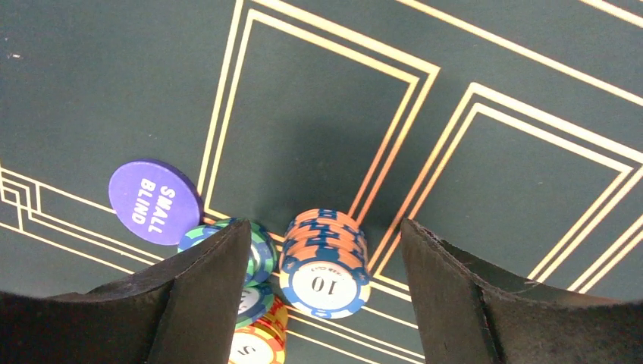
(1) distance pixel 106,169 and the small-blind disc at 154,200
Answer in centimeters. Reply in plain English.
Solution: Around 3 cm.
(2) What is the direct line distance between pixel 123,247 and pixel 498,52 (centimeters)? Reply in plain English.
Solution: It comes to 20 cm.
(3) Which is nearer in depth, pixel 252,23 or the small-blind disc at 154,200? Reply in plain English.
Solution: Pixel 252,23 is nearer the lens.
